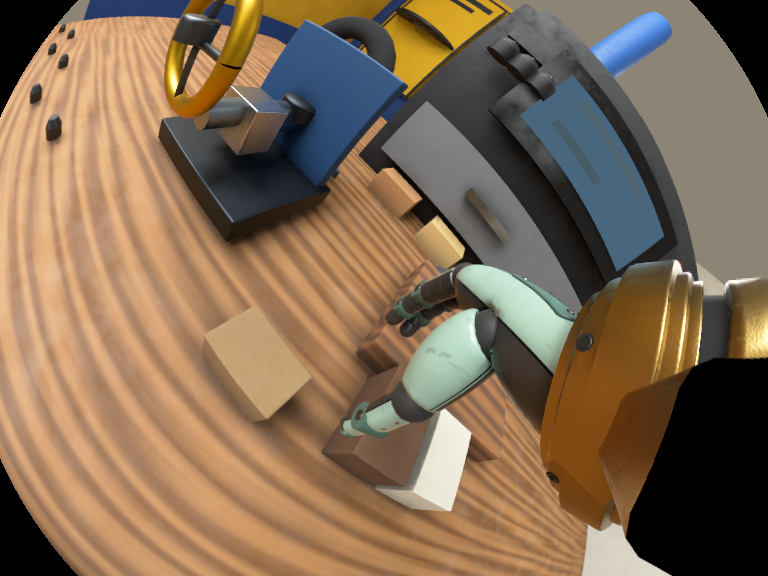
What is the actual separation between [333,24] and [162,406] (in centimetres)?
198.2

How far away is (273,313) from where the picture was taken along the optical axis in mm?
234

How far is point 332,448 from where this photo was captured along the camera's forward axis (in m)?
0.181

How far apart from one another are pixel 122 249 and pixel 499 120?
605mm

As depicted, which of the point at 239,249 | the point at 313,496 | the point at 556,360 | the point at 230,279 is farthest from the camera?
the point at 239,249

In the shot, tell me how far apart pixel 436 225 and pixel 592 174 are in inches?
14.01

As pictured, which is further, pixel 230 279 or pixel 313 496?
pixel 230 279

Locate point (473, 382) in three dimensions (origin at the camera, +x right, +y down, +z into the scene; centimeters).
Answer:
(2.9, 3.0, 7.4)

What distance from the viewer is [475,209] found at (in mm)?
499

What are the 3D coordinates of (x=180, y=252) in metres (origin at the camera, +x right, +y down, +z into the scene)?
(-0.197, -0.034, 0.189)

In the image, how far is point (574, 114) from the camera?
307 mm

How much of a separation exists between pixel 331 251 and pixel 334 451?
0.247 meters

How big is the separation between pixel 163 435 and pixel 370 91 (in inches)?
15.30

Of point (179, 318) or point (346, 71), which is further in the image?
point (346, 71)

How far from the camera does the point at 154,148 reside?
0.199 m

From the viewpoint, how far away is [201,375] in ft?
0.516

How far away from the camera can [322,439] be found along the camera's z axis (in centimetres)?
19.7

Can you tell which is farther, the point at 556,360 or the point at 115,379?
the point at 115,379

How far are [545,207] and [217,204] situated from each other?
60.2 centimetres

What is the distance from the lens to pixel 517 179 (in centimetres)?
47.1

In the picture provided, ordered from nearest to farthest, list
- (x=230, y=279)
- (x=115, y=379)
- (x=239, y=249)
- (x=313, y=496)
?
(x=115, y=379)
(x=313, y=496)
(x=230, y=279)
(x=239, y=249)

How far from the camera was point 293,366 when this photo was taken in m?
0.170

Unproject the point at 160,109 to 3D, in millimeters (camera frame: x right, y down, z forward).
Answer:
(-366, -292, 222)
